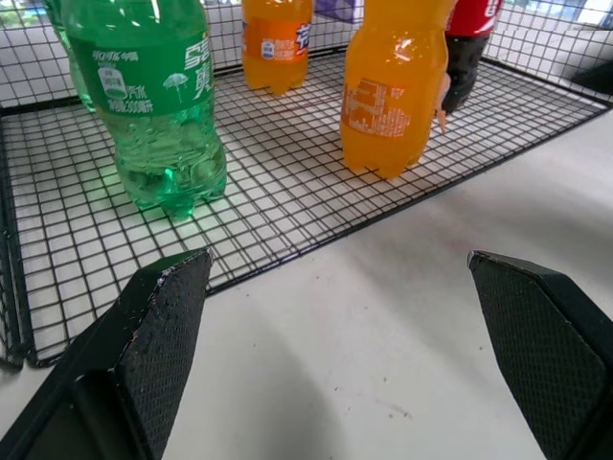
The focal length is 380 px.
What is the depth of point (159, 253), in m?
0.205
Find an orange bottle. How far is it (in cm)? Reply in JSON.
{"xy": [397, 55], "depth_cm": 21.2}
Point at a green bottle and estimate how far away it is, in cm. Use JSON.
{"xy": [141, 50], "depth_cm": 16.2}
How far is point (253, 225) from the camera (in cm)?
22.4
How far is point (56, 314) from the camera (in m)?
0.172
